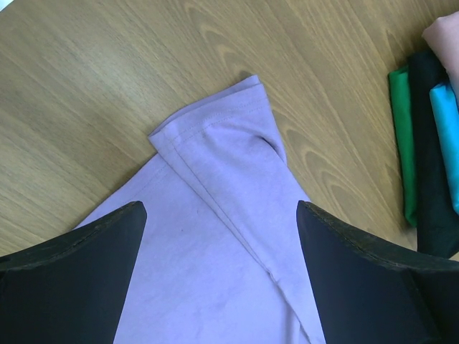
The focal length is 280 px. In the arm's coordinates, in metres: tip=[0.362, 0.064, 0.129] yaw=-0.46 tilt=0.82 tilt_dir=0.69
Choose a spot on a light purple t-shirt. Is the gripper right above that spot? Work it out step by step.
Light purple t-shirt: pixel (220, 272)
Where the gripper would land: (174, 175)
Gap right in the image ≈ 0.046 m
Gap up in the image ≈ -0.108 m
Image right, in the arm's axes = (cos(yaw), sin(yaw)) = (cos(-0.46), sin(-0.46)) = (0.896, -0.444)
Image up, in the arm's axes = (-sin(yaw), cos(yaw)) = (0.444, 0.896)
Move = gap right × image right + gap up × image up = 0.046 × (0.896, -0.444) + (-0.108) × (0.444, 0.896) = (-0.007, -0.117) m
New position = tip + move = (0.362, 0.064) + (-0.007, -0.117) = (0.355, -0.053) m
Length of the move = √((-0.007)² + (-0.117)²) = 0.117 m
Lined up (within 0.02 m)? 0.117 ≥ 0.02, so no
